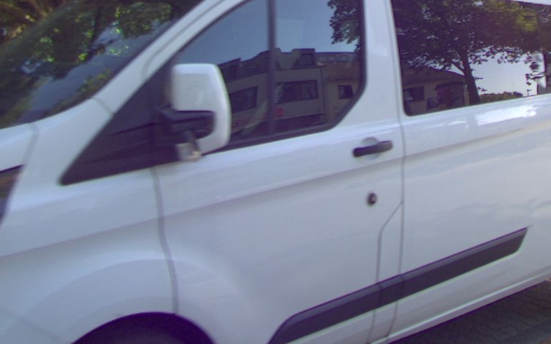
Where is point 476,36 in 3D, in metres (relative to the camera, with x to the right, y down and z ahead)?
(1.01, -0.65, 3.34)

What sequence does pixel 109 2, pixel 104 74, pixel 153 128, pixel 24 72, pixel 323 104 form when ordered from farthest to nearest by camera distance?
1. pixel 153 128
2. pixel 323 104
3. pixel 109 2
4. pixel 24 72
5. pixel 104 74

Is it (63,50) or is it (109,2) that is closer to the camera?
(63,50)

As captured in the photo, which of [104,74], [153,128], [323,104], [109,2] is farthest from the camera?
[153,128]

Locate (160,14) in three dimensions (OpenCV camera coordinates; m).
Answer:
(-0.42, -0.55, 2.47)

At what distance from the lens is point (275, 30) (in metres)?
2.68

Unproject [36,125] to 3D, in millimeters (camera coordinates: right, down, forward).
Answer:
(-753, -148, 2212)

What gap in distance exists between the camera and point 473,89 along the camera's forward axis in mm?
3216

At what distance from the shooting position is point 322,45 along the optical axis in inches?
126

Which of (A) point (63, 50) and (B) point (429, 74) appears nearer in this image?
(A) point (63, 50)

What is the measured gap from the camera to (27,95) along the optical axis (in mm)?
2378

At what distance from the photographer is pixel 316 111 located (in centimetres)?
311

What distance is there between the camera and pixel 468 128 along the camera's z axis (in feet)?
10.7

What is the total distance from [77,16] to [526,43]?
7.45 ft

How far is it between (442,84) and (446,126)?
0.72ft

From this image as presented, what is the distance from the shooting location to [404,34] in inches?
117

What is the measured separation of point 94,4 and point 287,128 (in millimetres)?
1029

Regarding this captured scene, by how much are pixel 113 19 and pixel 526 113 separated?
2200mm

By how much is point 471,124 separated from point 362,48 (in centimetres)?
74

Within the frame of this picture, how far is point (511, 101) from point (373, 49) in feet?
3.26

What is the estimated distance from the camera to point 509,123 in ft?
11.4

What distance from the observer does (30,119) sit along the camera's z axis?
2241 mm

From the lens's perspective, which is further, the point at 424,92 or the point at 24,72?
the point at 424,92
